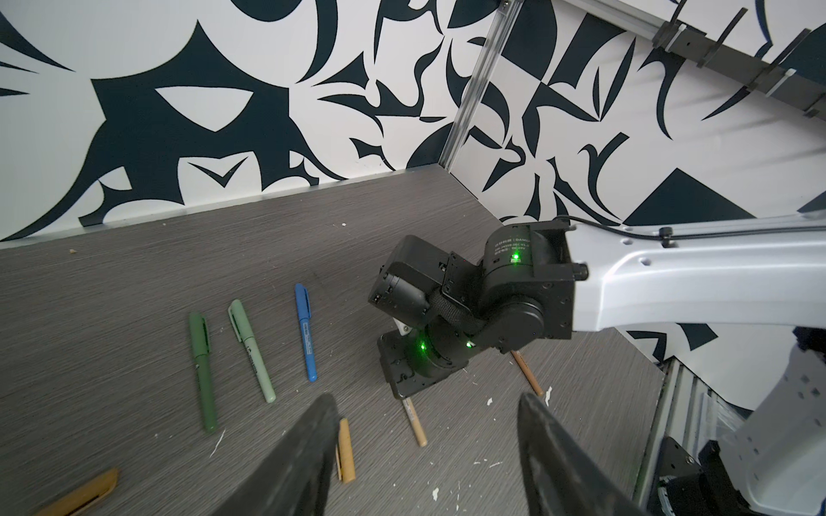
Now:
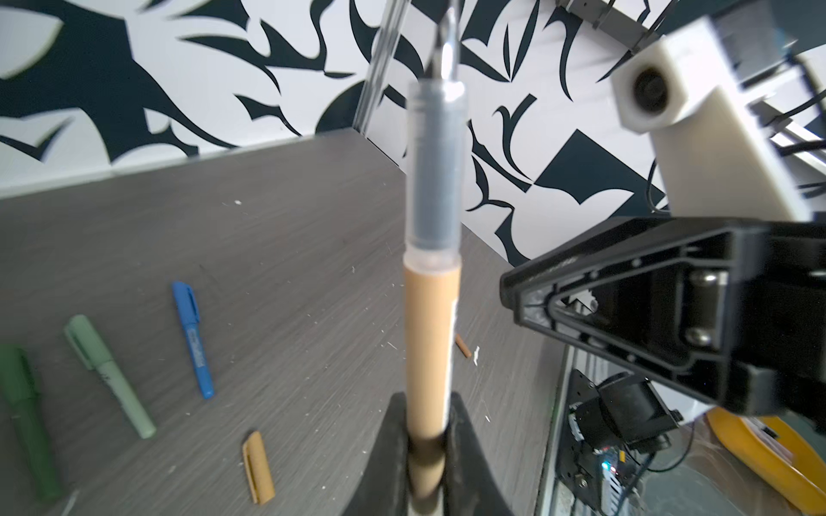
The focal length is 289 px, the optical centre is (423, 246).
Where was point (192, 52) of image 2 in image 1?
[325, 107]
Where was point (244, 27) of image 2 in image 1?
[364, 87]
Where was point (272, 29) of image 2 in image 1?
[383, 86]
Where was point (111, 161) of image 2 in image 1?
[263, 189]
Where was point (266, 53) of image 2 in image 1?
[377, 105]
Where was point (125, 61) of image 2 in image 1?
[283, 117]
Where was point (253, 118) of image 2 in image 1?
[361, 156]
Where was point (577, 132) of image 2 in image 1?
[677, 171]
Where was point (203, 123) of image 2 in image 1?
[325, 161]
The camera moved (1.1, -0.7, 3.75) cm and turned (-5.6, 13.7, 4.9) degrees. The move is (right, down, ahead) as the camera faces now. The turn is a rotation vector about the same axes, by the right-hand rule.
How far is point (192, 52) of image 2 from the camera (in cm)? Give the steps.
In image 1: (325, 107)
Lens distortion: small, but non-square pixels can throw off triangulation
Estimated depth ≈ 42.5 cm
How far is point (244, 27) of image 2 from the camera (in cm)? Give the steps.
In image 1: (364, 87)
Lens distortion: small, but non-square pixels can throw off triangulation
Estimated depth ≈ 46.1 cm
